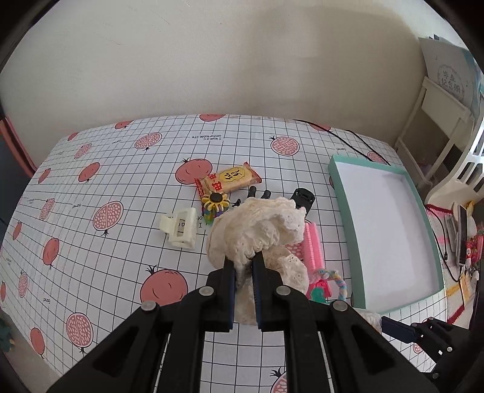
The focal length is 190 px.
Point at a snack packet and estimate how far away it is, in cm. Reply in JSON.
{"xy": [239, 176], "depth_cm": 29.1}
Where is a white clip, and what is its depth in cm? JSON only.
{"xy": [174, 225], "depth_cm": 24.4}
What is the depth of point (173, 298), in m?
0.210
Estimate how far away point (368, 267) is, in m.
0.229
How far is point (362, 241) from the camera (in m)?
0.254
